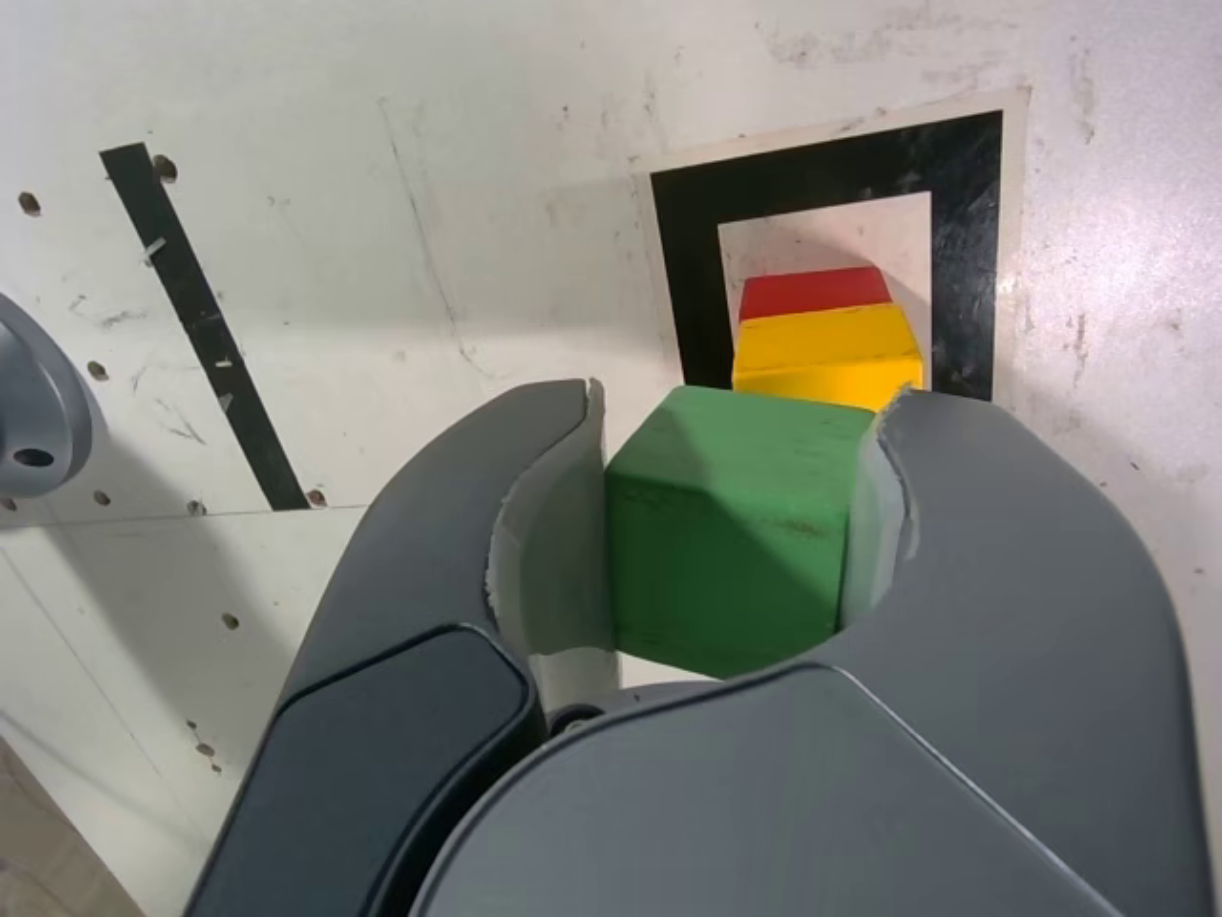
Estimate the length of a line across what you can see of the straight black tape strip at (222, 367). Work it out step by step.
True span ≈ 14.8 cm
Edge pixels: (121, 148), (288, 508)
Apparent span = √((288 - 121)² + (508 - 148)²) = 397 px
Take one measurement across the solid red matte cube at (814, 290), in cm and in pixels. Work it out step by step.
True span ≈ 4.0 cm
Edge pixels: (740, 300), (884, 281)
Apparent span = √((884 - 740)² + (300 - 281)²) = 145 px
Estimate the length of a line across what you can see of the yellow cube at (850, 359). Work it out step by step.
True span ≈ 4.0 cm
Edge pixels: (734, 373), (920, 352)
Apparent span = √((920 - 734)² + (373 - 352)²) = 187 px
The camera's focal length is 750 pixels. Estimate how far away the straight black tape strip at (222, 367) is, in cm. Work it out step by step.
Depth = focal length × true span / apparent span = 750 × 14.8 / 397 = 28.0 cm
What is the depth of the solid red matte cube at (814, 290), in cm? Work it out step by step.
Depth = focal length × true span / apparent span = 750 × 4.0 / 145 = 20.7 cm
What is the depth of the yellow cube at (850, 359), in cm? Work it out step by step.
Depth = focal length × true span / apparent span = 750 × 4.0 / 187 = 16.0 cm
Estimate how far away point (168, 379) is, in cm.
30.2
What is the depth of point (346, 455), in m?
0.30
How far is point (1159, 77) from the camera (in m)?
0.19
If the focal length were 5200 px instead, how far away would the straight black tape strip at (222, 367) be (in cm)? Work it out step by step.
Depth = focal length × true span / apparent span = 5200 × 14.8 / 397 = 193.9 cm
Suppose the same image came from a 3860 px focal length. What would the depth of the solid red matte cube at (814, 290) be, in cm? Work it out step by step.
Depth = focal length × true span / apparent span = 3860 × 4.0 / 145 = 106.5 cm
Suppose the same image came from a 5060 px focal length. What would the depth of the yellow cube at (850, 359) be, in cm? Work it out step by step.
Depth = focal length × true span / apparent span = 5060 × 4.0 / 187 = 108.2 cm
